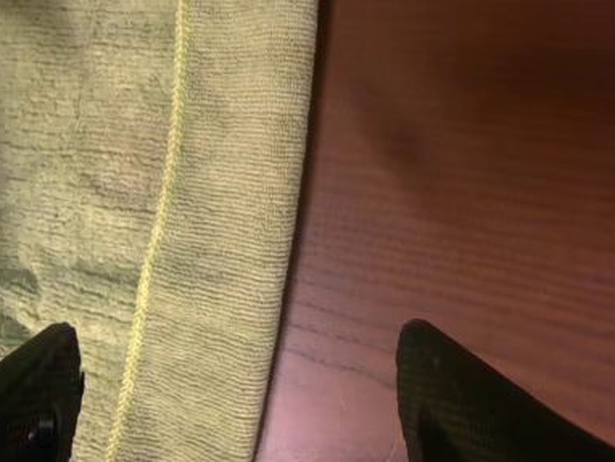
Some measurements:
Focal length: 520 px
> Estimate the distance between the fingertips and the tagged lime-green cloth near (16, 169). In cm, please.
The fingertips are 16.7 centimeters from the tagged lime-green cloth near (16, 169).
